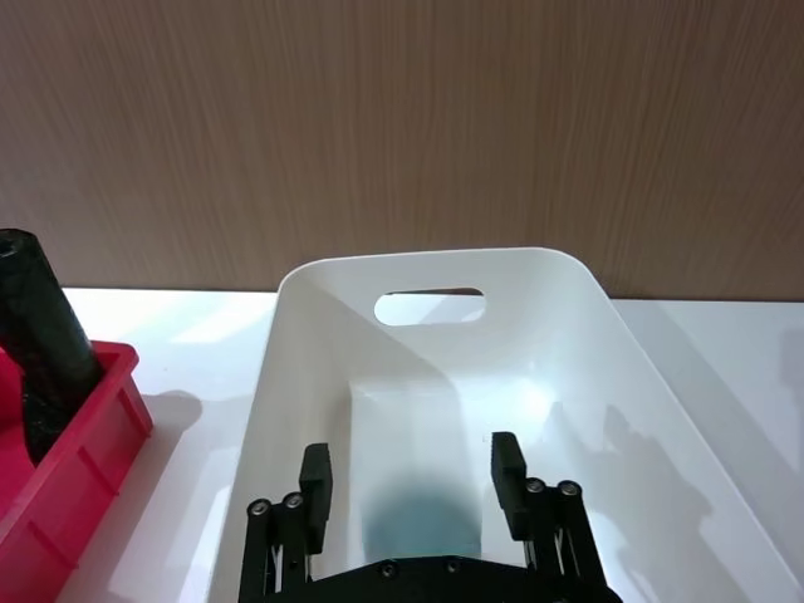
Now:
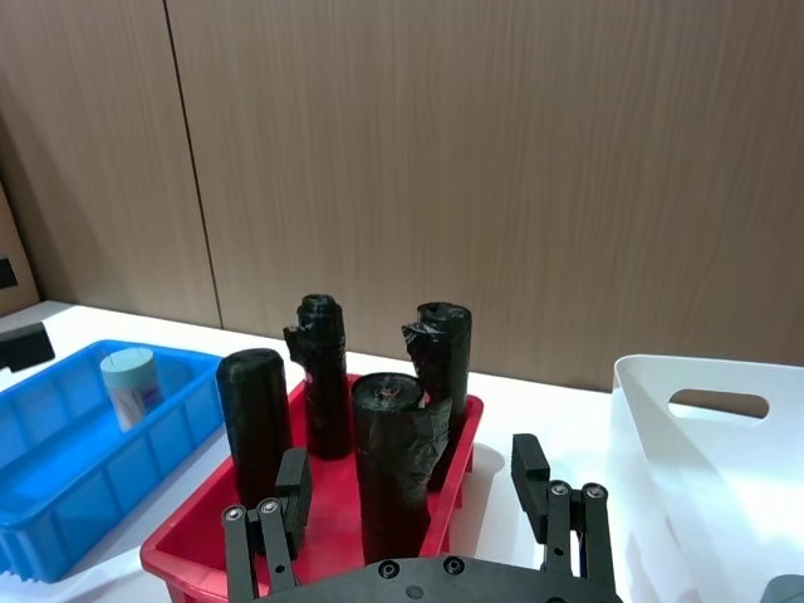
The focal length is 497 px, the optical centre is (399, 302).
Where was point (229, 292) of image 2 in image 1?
out of view
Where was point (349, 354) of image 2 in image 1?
hidden
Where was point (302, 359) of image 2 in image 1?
out of view
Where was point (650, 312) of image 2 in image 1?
[378, 190]
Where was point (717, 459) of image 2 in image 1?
[444, 363]
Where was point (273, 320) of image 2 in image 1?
out of view
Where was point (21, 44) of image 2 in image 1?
out of view
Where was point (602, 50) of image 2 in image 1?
out of view
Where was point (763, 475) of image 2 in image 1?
[491, 373]
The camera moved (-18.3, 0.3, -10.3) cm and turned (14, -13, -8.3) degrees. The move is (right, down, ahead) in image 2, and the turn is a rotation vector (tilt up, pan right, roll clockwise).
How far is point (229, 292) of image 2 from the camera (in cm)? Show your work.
Same point in image 1: out of view, so can't triangulate
Estimated depth ≈ 72.9 cm
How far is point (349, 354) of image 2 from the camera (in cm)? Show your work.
Same point in image 1: hidden, so can't triangulate
Estimated depth ≈ 68.5 cm
